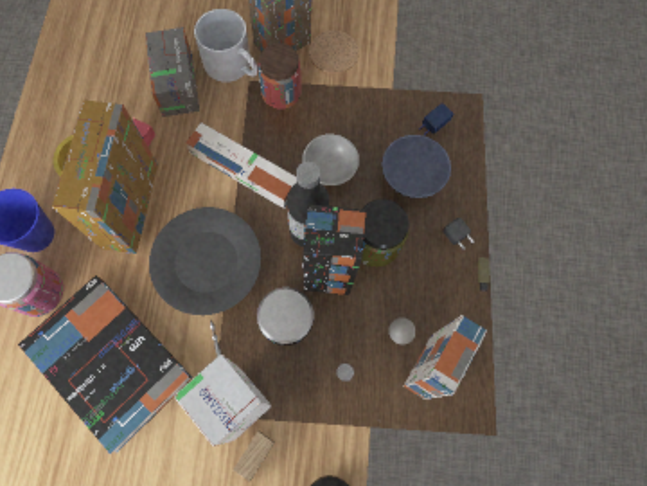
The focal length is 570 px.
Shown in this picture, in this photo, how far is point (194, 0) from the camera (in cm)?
106.0

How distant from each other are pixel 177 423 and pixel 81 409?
13.6 cm

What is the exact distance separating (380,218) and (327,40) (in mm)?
402

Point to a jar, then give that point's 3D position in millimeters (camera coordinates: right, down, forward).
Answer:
[383,231], at (86, -18, 827)

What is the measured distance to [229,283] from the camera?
898mm

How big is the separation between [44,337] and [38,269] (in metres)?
0.106

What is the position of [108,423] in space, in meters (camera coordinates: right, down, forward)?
(-0.305, 0.255, 0.807)

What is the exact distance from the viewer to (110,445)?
2.621ft

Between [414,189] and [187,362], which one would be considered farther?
[414,189]

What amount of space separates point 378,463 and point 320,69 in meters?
0.950

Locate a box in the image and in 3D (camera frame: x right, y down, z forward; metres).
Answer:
(171,72), at (-0.252, -0.282, 0.926)

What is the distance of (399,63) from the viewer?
68.99 inches

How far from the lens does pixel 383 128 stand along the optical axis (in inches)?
39.03

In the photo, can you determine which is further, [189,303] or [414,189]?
[414,189]

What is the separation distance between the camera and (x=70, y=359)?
2.726ft

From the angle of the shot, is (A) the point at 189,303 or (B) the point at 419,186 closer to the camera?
(A) the point at 189,303

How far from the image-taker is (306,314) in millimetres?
857

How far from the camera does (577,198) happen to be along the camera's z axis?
163.8 centimetres

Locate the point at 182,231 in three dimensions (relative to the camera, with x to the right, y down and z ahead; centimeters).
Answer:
(-22.9, -2.0, 91.5)
